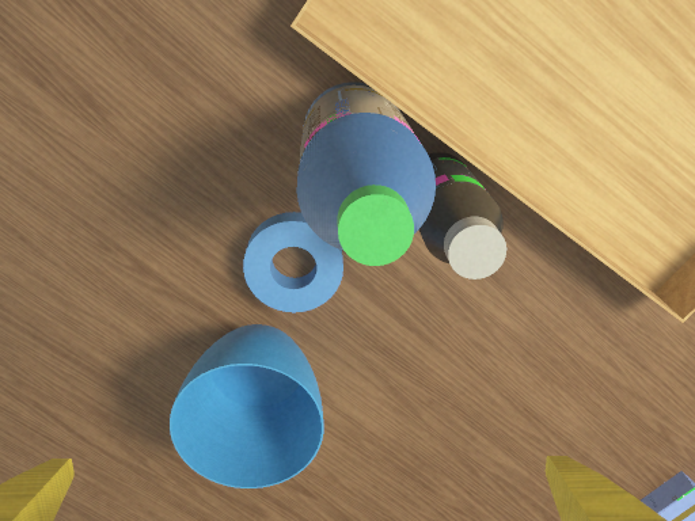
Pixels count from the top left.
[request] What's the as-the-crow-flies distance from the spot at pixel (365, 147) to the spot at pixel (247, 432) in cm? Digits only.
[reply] 27.6
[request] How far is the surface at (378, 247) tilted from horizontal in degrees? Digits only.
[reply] 0
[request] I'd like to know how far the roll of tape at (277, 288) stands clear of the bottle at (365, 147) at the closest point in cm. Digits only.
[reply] 3.0
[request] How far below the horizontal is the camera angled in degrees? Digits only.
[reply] 67
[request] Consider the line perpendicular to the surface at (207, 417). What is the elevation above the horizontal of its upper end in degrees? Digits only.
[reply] 13
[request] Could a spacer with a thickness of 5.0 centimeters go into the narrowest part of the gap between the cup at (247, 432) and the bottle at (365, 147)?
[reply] yes
